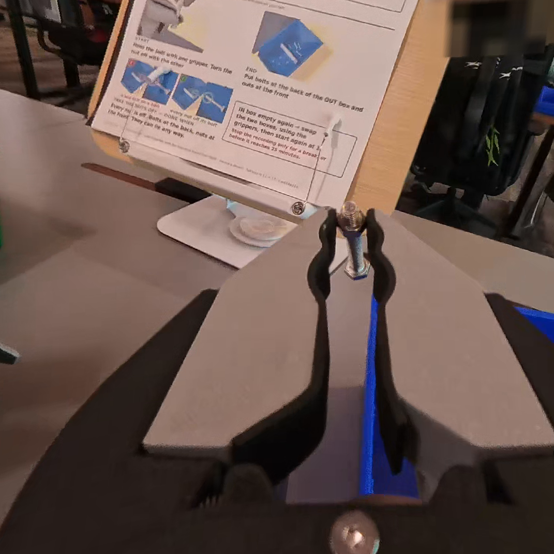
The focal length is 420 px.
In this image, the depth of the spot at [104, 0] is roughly 2.712 meters.
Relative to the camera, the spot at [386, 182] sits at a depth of 0.355 meters.
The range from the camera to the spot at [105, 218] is 0.559 meters.
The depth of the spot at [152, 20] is 0.439 meters.
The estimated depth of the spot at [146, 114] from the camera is 0.439 meters.
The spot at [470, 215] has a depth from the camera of 2.103 meters.
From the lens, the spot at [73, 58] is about 2.759 meters away.
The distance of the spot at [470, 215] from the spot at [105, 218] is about 2.020 meters.
